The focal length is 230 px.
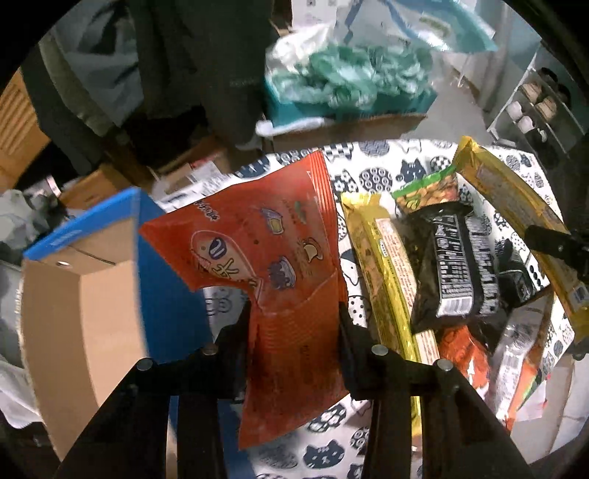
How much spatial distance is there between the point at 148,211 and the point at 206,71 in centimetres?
22.2

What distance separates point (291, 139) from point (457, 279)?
33.1cm

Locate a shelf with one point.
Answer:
[531, 108]

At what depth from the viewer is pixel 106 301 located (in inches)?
8.23

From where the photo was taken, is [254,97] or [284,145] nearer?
[254,97]

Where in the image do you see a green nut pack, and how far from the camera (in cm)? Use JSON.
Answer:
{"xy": [427, 192], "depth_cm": 20.2}

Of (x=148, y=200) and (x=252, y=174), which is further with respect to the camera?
(x=252, y=174)

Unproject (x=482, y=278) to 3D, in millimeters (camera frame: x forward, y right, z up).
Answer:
(127, 146, -23)

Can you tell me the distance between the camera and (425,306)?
13.6 cm

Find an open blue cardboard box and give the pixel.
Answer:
(85, 279)

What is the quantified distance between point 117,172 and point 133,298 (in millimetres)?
526

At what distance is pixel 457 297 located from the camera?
0.401ft

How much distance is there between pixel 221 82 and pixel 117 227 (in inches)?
8.78

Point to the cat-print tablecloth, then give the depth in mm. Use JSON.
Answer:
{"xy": [372, 177], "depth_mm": 234}

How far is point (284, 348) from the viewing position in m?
0.09

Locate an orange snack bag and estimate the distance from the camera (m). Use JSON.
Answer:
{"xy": [272, 265], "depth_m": 0.088}

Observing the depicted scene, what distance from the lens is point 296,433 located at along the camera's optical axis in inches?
6.19

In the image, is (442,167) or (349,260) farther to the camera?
(442,167)

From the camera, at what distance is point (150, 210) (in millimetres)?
134

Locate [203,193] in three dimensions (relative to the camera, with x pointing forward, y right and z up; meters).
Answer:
(0.233, -0.101, 0.062)

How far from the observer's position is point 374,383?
0.06 meters

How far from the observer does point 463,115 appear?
2.504 ft
